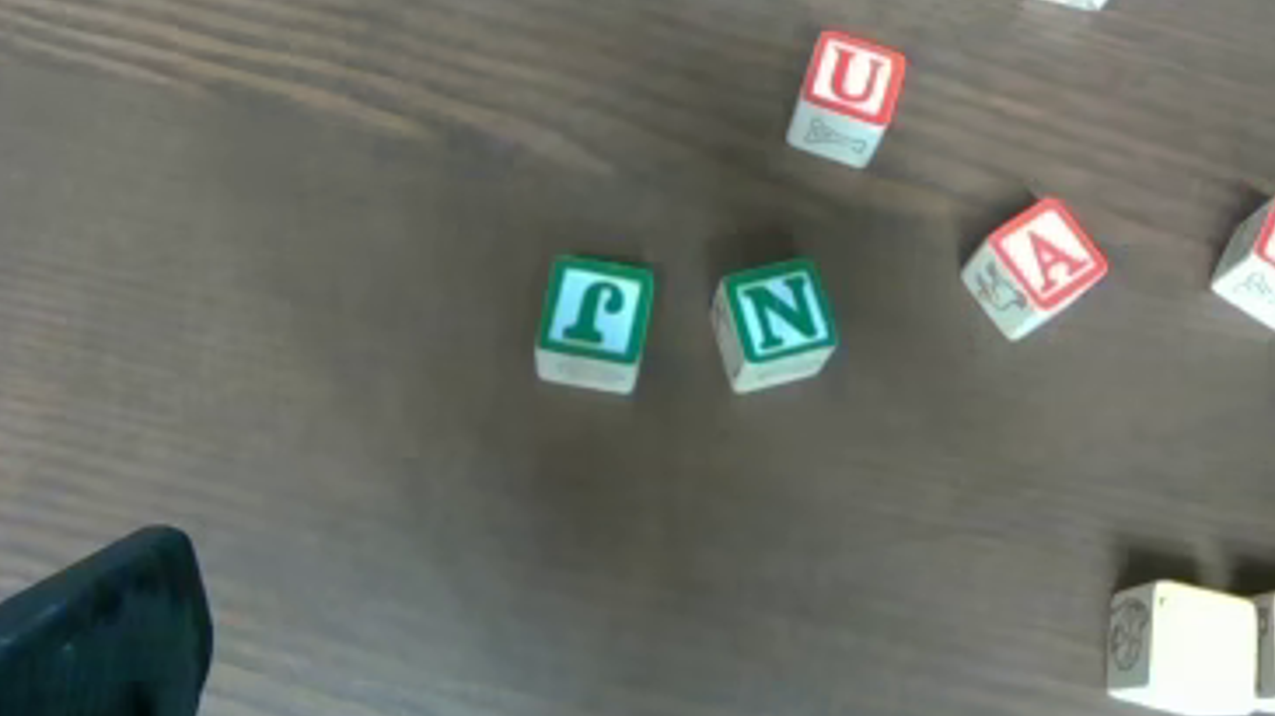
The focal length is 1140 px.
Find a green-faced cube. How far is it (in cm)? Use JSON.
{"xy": [592, 330], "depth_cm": 32.8}
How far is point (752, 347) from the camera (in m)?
0.332
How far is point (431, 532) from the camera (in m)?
0.326
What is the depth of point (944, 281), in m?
0.382
